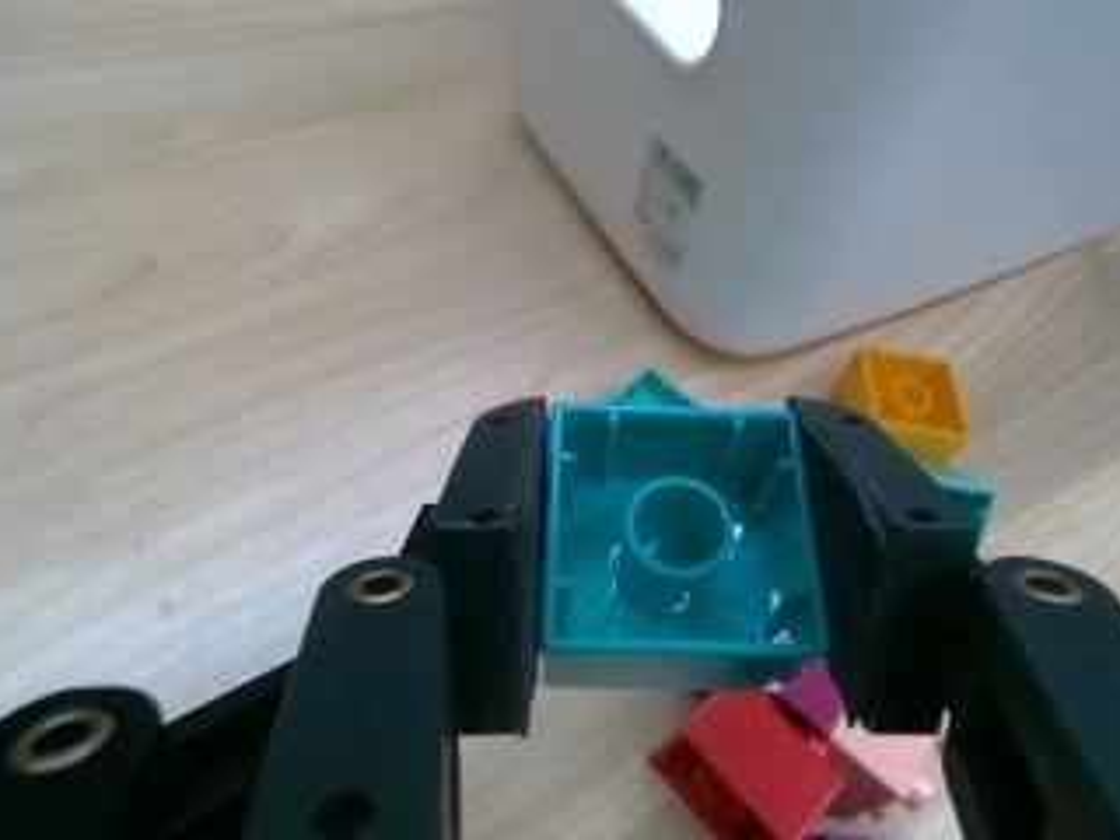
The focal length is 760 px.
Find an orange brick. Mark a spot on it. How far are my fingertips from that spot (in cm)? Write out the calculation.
Where the fingertips would meet: pixel (656, 471), depth ≈ 11.4 cm
Orange brick: pixel (904, 393), depth ≈ 24.1 cm
Ahead = object depth − fingertip depth = 24.1 − 11.4 = 12.7 cm
Right of the fingertips ≈ 9.0 cm
Down from the fingertips ≈ -1.6 cm
Straight-line distance = √(ahead² + right² + down²) = √(12.7² + 9.0² + (-1.6)²) = 15.6 cm
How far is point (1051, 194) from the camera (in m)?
0.25
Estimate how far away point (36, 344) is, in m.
0.21
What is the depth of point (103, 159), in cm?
26.0
